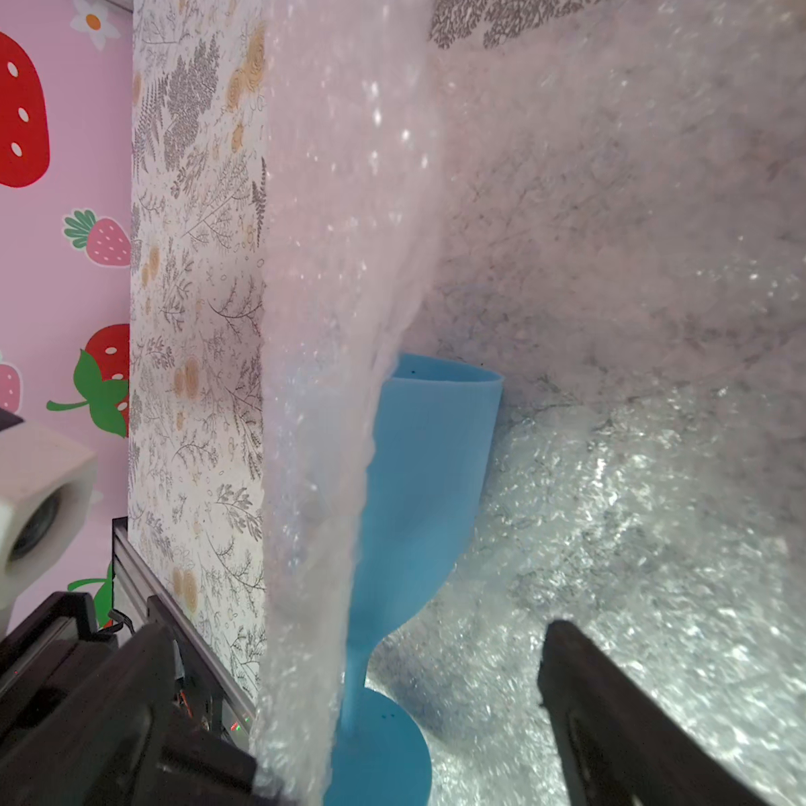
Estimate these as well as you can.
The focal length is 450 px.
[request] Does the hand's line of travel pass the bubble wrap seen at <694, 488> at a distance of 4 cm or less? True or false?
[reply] false
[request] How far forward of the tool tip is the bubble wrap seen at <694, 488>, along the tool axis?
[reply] 4.8 cm
